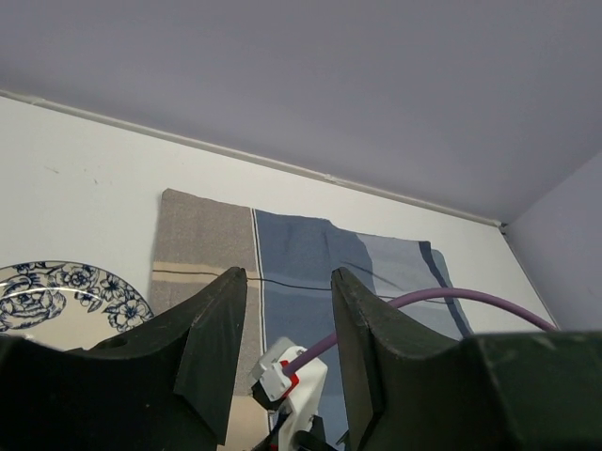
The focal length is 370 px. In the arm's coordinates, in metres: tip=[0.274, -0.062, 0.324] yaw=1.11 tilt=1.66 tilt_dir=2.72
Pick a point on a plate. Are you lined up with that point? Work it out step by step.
Plate: pixel (66, 305)
Where the gripper would land, going straight down: below the image
Offset right in the image ≈ -0.145 m
Offset up in the image ≈ 0.128 m
Image right, in the arm's axes = (cos(yaw), sin(yaw)) = (cos(1.11), sin(1.11)) = (0.445, 0.896)
Image up, in the arm's axes = (-sin(yaw), cos(yaw)) = (-0.896, 0.445)
Move = offset right * image right + offset up * image up = -0.145 * (0.445, 0.896) + 0.128 * (-0.896, 0.445) = (-0.179, -0.073) m
Goal = tip + move = (0.274, -0.062) + (-0.179, -0.073) = (0.095, -0.135) m
Distance to move = sqrt((-0.179)^2 + (-0.073)^2) = 0.193 m
Lined up (within 0.02 m)? 0.193 >= 0.02, so no
